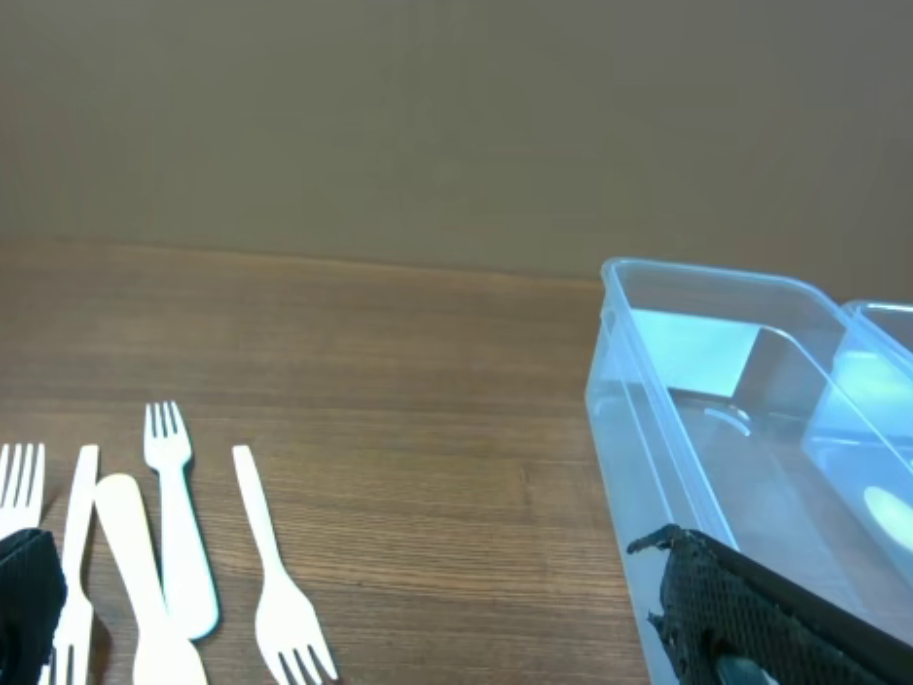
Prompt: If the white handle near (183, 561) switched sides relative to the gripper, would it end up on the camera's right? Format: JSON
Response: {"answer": "yes"}

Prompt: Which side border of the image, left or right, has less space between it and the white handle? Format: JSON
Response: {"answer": "left"}

